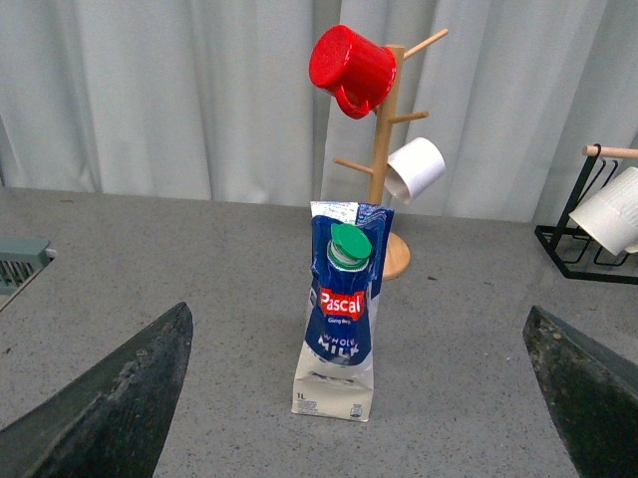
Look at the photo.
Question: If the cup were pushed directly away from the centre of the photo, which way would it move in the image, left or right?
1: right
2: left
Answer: 1

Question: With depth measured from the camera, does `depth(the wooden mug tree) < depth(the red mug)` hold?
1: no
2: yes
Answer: 1

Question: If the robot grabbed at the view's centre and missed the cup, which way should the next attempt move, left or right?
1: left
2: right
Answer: 2

